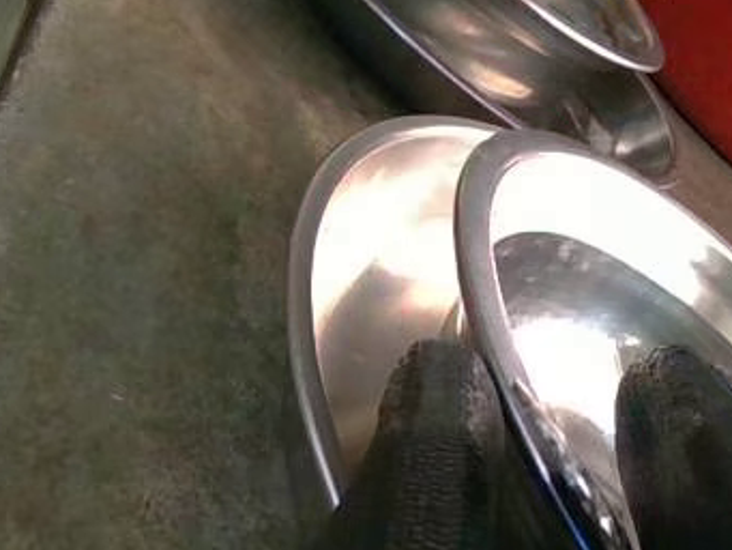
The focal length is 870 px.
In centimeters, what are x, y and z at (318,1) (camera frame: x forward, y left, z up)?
(27.7, 1.4, 8.5)

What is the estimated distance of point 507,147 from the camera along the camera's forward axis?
0.172 meters

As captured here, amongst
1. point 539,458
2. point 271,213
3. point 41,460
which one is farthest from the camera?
point 271,213

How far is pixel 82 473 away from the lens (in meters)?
0.135

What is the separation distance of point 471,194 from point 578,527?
0.072 metres

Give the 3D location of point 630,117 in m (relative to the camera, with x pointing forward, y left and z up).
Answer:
(0.327, -0.103, 0.062)

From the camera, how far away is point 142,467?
0.141 m

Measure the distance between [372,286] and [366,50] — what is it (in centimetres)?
12.1

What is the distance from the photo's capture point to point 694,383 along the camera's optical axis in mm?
84

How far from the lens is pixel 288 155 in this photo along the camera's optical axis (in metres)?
0.224

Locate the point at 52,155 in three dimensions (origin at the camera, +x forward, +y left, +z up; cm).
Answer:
(17.7, 5.9, 2.3)

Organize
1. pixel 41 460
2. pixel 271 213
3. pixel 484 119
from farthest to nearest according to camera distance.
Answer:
pixel 484 119 → pixel 271 213 → pixel 41 460

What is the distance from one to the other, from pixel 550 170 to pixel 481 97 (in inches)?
2.75

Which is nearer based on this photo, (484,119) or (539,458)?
(539,458)

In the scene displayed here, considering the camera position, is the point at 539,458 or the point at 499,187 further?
the point at 499,187

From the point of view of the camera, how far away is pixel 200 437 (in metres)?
0.151

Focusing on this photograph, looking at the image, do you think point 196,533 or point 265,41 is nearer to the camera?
point 196,533

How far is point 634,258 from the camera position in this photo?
207mm

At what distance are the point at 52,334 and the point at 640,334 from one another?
133 mm

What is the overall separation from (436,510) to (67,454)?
0.084m

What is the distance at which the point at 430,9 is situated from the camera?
0.860 feet

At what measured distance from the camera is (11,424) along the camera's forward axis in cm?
13.4

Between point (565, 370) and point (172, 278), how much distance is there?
87 mm
